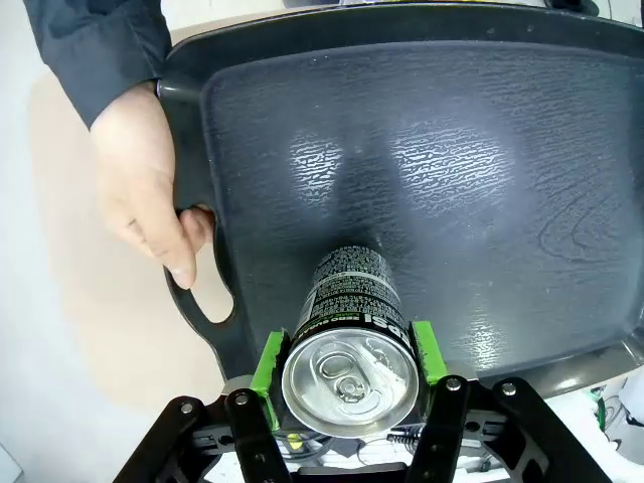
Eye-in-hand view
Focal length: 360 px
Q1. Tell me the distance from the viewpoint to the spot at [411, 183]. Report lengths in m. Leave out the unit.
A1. 0.239

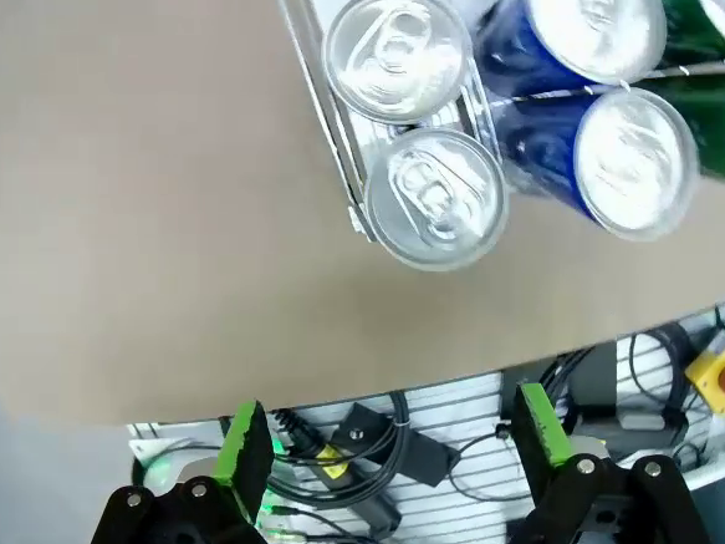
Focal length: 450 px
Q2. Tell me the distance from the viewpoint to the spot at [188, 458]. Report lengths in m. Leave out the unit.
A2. 0.534

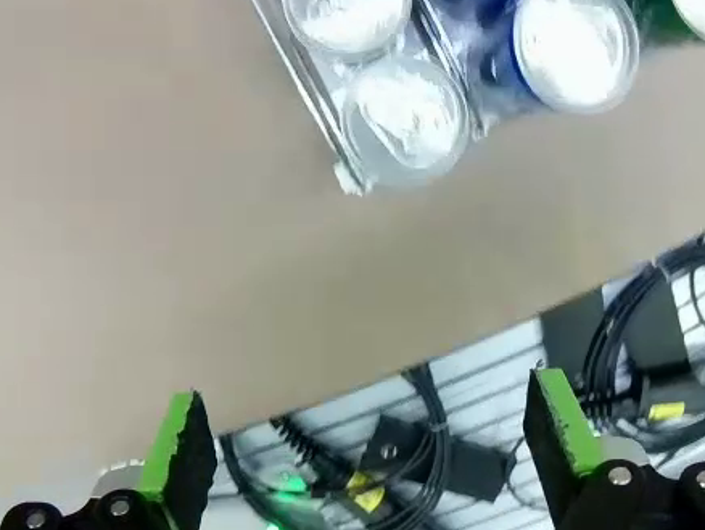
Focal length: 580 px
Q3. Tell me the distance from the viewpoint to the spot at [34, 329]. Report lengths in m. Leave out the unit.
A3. 0.411

